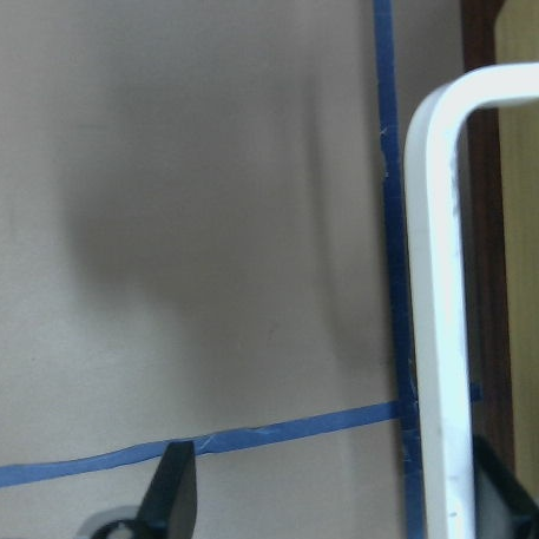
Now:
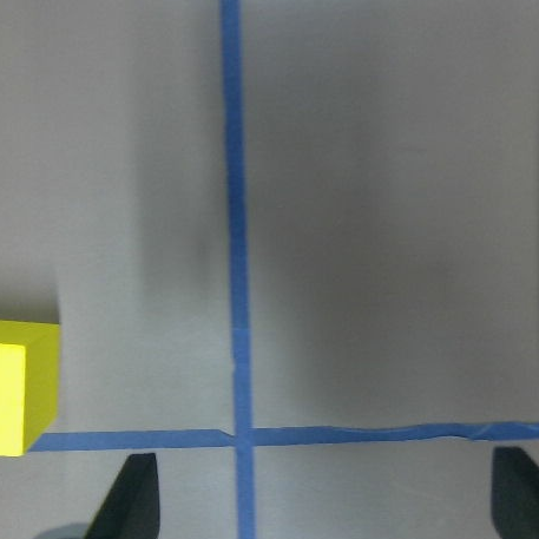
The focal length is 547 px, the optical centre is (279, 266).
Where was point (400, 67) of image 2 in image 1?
[54, 29]
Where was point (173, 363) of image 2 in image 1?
out of view
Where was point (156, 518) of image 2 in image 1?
on the gripper
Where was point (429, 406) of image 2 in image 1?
[140, 424]
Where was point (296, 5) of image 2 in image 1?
out of view
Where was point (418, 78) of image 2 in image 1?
[79, 42]
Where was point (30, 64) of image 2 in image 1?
out of view
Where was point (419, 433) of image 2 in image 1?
[131, 457]
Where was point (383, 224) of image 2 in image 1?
[56, 218]
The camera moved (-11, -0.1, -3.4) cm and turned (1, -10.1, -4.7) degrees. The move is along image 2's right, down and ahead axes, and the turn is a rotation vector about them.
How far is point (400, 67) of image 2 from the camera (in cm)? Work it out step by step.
In image 1: (54, 29)
Lens distortion: small
With the camera's turn undone = (54, 29) rotated by (-1, 10.1, 4.7) degrees = (179, 39)
Disparity in x = 179 - 400 = -221 px
Pixels from centre = 179 - 279 = -100 px
Depth = (focal length * move right - pixels from centre * move ahead) / disparity = (547 * (-11) - (-100) * (-3.4)) / (-221) = (-6017 - 340) / (-221) = -6357 / (-221) = 28.8 cm
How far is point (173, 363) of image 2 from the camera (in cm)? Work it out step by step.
In image 1: out of view, so can't triangulate
Estimated depth ≈ 29.5 cm
